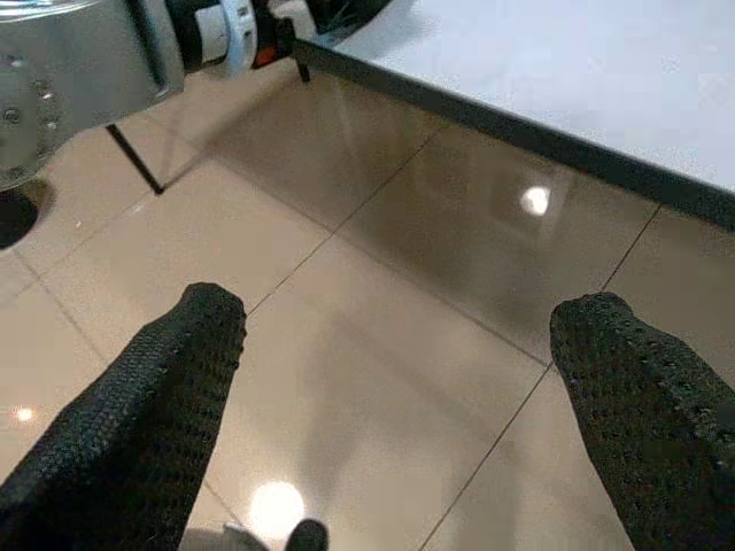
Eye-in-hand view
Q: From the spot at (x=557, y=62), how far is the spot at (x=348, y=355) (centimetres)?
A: 74
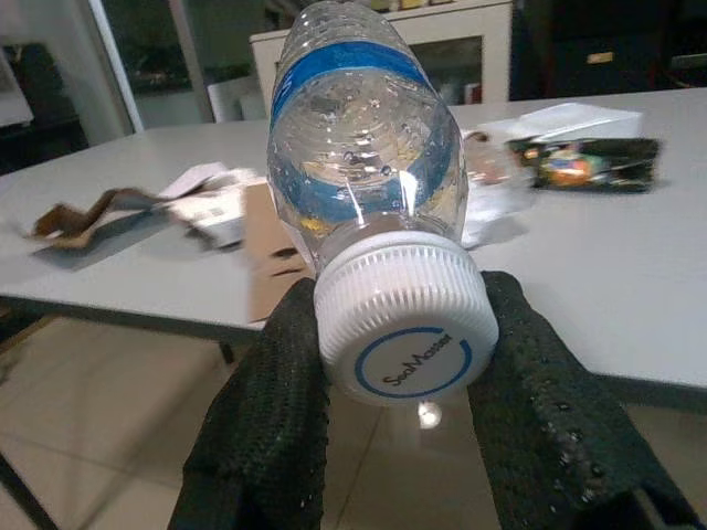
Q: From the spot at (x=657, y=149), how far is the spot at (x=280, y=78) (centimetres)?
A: 35
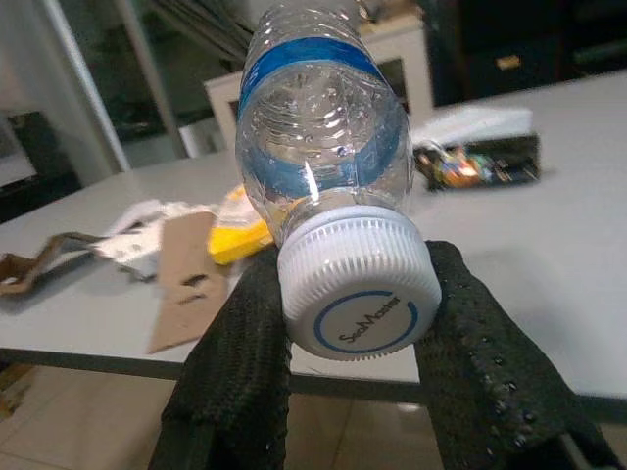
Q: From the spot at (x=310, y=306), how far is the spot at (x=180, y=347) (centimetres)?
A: 23
